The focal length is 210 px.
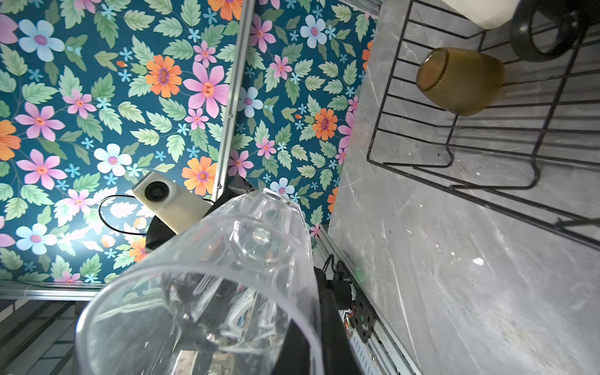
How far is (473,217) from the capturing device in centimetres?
29.3

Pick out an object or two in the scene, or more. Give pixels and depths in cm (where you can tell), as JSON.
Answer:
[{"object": "clear glass tumbler", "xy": [201, 292]}, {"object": "olive-brown tumbler", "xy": [461, 81], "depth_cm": 25.5}]

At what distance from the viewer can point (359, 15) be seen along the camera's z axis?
0.711 m

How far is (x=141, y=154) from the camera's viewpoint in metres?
0.635

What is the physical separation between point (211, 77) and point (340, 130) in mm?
454

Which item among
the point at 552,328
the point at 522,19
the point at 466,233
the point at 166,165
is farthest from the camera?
the point at 166,165

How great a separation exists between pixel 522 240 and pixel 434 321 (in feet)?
0.554

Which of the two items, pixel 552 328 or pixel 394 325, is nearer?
pixel 552 328

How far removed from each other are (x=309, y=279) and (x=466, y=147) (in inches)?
13.06

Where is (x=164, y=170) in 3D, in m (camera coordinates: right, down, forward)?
(-0.471, -0.031, 0.659)

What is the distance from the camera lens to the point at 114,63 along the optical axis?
0.578m

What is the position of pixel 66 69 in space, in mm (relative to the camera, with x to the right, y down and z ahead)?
(-656, -275, 556)

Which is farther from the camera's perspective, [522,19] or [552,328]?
[552,328]

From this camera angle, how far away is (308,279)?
3.13 inches

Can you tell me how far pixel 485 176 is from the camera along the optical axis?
0.940ft

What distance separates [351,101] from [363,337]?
0.666m

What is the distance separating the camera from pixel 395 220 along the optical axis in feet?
1.436

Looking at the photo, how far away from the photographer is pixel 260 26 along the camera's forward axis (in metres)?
0.647
